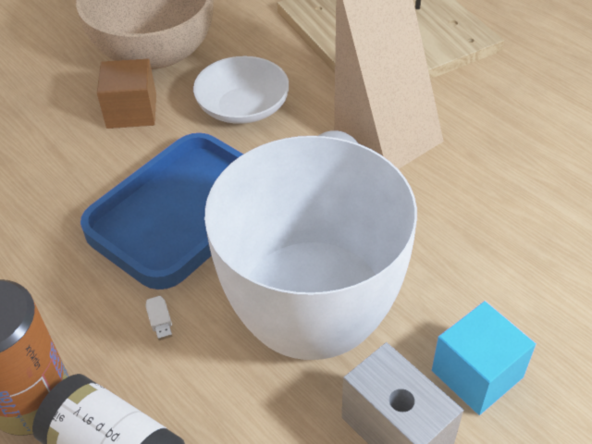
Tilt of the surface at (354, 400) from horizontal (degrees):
90
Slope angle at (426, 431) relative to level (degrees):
0
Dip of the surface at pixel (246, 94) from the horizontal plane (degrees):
0
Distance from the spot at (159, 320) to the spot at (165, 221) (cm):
12
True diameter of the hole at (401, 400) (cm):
2
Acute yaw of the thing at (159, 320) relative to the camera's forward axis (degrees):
18
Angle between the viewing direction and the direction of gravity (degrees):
41
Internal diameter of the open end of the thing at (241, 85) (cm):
10
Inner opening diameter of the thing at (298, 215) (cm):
16
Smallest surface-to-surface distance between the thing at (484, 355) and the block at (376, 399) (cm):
4
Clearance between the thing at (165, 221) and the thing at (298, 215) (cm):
4
